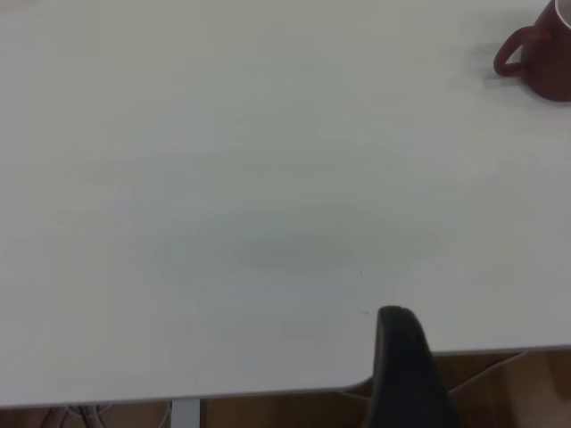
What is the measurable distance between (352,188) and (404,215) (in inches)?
2.02

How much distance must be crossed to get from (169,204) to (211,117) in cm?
9.8

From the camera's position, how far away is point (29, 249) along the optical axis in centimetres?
46.3

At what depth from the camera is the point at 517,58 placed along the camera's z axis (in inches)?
20.99

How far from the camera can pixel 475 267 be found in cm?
46.0

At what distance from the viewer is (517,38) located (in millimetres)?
480

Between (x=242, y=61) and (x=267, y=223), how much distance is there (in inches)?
7.14

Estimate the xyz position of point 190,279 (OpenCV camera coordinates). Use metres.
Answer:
(-0.083, 0.049, 0.452)

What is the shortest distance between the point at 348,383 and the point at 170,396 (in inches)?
5.28

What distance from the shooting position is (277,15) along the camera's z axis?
0.578 metres

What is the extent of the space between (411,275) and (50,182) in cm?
32.6

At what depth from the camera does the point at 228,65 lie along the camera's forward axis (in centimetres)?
54.8

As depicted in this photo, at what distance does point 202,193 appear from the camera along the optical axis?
0.486 meters

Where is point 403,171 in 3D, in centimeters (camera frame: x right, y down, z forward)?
(10.2, -4.5, 49.7)

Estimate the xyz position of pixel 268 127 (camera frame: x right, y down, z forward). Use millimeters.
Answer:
(-22, -89, 518)

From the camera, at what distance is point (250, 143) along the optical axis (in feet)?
1.672

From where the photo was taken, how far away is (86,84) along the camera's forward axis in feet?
1.756

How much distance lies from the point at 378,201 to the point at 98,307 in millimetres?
251
